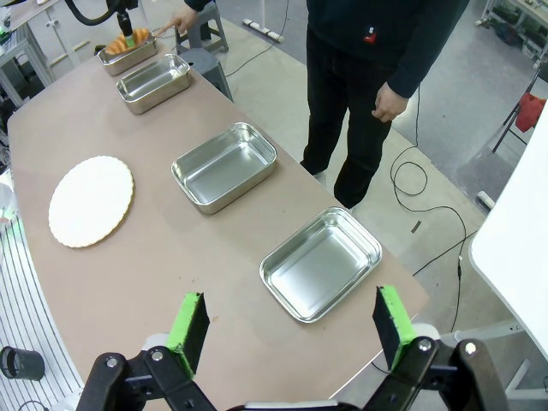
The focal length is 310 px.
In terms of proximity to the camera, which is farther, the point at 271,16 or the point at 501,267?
the point at 271,16

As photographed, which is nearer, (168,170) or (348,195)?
(168,170)

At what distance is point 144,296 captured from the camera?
1.668 ft

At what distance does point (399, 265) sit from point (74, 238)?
64.1 cm

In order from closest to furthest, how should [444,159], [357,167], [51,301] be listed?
[51,301], [357,167], [444,159]

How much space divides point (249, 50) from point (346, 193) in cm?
157.5

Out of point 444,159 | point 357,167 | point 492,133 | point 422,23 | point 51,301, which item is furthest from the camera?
point 492,133

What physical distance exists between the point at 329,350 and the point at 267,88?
192.3 centimetres

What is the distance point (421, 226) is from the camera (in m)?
1.536

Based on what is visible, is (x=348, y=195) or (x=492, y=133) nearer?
(x=348, y=195)

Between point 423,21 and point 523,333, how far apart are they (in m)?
1.640

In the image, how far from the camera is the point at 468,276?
138.8 centimetres

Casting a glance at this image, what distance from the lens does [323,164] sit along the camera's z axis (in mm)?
1544

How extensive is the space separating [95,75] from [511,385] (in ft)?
7.296

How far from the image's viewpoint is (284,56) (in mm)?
2223

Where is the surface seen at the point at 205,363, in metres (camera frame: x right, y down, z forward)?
(-0.114, 0.249, 0.458)

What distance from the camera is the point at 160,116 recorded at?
70.8cm

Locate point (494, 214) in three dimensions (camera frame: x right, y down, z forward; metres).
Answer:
(0.498, 0.007, 0.578)

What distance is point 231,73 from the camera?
2139mm

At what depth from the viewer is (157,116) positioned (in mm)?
709

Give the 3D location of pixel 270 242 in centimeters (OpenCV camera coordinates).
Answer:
(-0.8, 5.6, 55.4)

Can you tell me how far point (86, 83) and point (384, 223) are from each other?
146.7cm

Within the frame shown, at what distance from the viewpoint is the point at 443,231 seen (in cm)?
151.8
